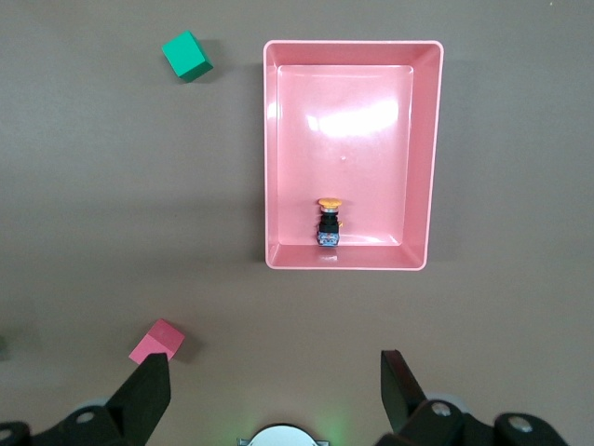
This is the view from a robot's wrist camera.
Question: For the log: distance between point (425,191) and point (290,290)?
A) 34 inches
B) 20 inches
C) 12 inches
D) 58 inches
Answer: C

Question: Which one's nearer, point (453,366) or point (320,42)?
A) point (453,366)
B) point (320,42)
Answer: B

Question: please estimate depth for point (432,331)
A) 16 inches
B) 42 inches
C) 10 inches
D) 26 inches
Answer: D

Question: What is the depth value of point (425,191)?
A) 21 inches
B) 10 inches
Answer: A

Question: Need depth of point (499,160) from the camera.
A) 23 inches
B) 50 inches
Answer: A

